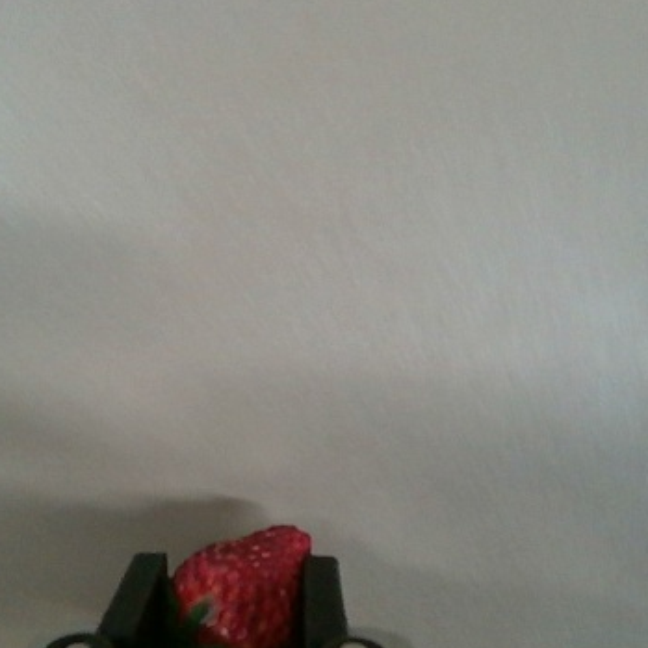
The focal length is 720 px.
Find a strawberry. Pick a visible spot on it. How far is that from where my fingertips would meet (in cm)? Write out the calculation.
Where the fingertips would meet: pixel (233, 625), depth ≈ 16.4 cm
Strawberry: pixel (233, 634), depth ≈ 13.2 cm
Forward = object depth - fingertip depth = 13.2 - 16.4 = -3.2 cm
Right of the fingertips ≈ 0.2 cm
Down from the fingertips ≈ -1.1 cm
Total distance = √(forward² + right² + down²) = √((-3.2)² + 0.2² + (-1.1)²) = 3.4 cm
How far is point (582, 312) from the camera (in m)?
0.18
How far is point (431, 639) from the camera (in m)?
0.18
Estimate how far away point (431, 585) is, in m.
0.18
